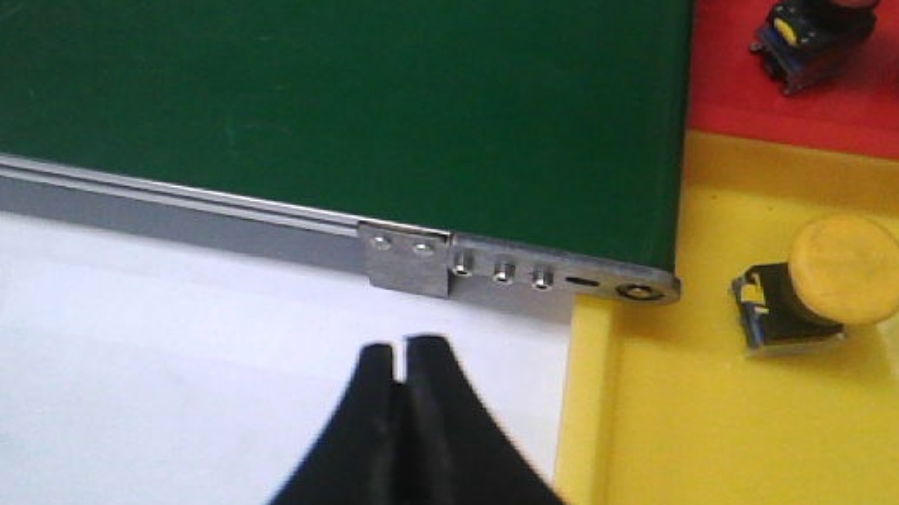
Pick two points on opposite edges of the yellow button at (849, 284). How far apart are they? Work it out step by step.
Actual span: about 3.6 cm
Opposite edges: (849, 216), (849, 323)
Span in the image = 323 - 216 = 107 px
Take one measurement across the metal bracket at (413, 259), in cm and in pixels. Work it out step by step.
Actual span: about 3.3 cm
Opposite edges: (362, 252), (447, 264)
Span in the image = sqrt((447 - 362)^2 + (264 - 252)^2) = 86 px
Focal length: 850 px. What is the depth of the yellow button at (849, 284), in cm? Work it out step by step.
Distance = focal length * actual span / span in the image = 850 * 3.6 / 107 = 28.6 cm
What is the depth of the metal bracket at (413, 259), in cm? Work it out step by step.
Distance = focal length * actual span / span in the image = 850 * 3.3 / 86 = 32.6 cm
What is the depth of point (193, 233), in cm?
38.0
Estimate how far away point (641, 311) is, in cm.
35.6
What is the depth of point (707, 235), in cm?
36.8
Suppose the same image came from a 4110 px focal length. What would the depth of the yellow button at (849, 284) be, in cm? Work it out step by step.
Distance = focal length * actual span / span in the image = 4110 * 3.6 / 107 = 138.3 cm
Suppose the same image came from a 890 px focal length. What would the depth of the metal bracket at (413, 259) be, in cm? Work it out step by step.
Distance = focal length * actual span / span in the image = 890 * 3.3 / 86 = 34.2 cm
